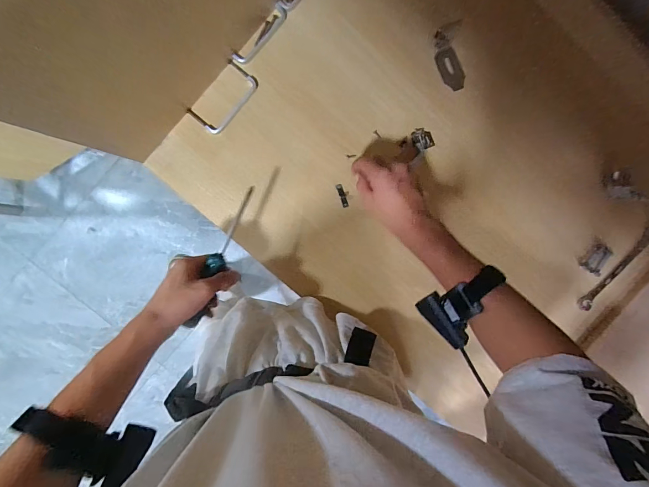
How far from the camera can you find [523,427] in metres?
0.268

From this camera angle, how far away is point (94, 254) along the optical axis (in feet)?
4.006

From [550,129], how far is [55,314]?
155.0 centimetres

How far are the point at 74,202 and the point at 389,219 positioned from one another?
48.31 inches

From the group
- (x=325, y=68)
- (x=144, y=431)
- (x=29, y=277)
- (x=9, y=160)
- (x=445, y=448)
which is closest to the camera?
(x=445, y=448)

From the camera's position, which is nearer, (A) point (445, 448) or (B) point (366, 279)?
(A) point (445, 448)

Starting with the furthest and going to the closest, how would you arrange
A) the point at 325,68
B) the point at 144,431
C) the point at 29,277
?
1. the point at 29,277
2. the point at 325,68
3. the point at 144,431

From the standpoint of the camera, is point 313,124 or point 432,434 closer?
point 432,434

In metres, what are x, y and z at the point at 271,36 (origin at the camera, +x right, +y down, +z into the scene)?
(-0.077, -0.304, 0.512)

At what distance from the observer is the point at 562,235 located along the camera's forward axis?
1.875 ft

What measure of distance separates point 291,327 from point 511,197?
413mm

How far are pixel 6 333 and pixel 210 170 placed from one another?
1.269 m

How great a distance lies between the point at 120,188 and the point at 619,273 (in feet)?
4.459

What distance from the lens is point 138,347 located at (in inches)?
14.04

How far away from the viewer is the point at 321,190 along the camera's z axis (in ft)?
1.766

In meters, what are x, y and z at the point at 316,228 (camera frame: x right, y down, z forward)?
(-0.013, -0.023, 0.546)

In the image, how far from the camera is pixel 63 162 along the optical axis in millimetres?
1176

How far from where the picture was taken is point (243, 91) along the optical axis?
0.517 metres

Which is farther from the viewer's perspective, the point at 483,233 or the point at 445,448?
the point at 483,233

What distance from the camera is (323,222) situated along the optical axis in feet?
1.792

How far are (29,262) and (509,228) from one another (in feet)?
4.869

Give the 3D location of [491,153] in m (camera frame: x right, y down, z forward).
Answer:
(0.269, -0.146, 0.562)

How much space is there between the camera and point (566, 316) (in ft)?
1.851
